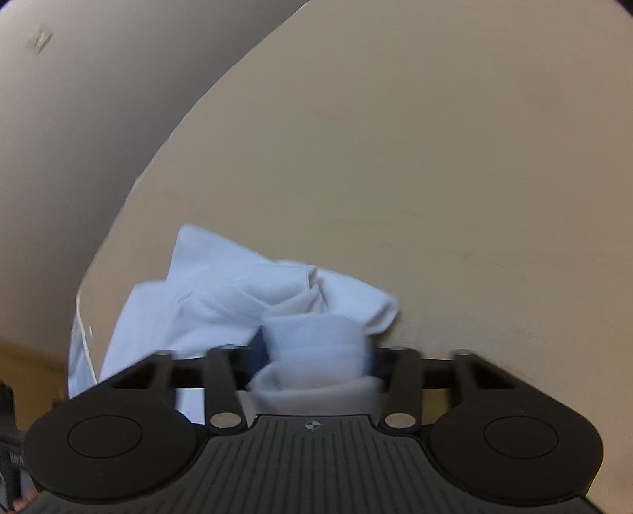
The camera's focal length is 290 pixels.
[INFO] estimated depth of point (550, 119): 145 mm.
[INFO] point (289, 116) depth estimate: 284 mm.
[INFO] closer to camera (point (452, 209) vs point (156, 220)): Point (452, 209).
[INFO] point (365, 143) depth: 219 mm.
[INFO] distant one of point (329, 99), point (535, 95): Point (329, 99).
[INFO] point (452, 209) ↔ point (365, 143) distance: 96 mm.
